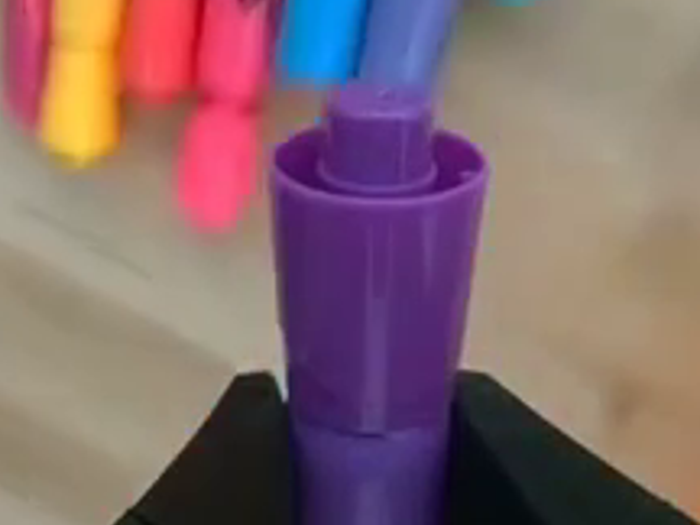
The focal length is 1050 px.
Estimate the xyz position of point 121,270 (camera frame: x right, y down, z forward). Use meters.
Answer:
(-0.058, 0.002, 0.264)

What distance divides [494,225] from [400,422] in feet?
0.51

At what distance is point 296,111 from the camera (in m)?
0.24

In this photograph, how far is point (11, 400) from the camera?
28.4cm

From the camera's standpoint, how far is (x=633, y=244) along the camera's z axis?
23.9 cm

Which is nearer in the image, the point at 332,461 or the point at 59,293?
the point at 332,461

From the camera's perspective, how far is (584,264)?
24.3 cm

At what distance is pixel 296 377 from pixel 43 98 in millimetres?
165

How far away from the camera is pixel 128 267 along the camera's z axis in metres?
0.26

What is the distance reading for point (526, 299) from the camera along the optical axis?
248 mm

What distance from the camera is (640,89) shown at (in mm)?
227

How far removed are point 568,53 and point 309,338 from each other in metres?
0.15

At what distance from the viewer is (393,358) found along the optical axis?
0.09 metres

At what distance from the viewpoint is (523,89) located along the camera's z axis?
0.23 m

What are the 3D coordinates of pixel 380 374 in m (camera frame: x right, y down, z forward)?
(0.002, 0.009, 0.089)

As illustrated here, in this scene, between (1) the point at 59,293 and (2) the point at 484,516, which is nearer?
(2) the point at 484,516

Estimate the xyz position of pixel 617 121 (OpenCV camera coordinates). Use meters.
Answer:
(0.057, -0.030, 0.230)

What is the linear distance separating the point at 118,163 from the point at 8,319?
0.06m

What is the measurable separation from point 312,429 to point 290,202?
0.02 metres
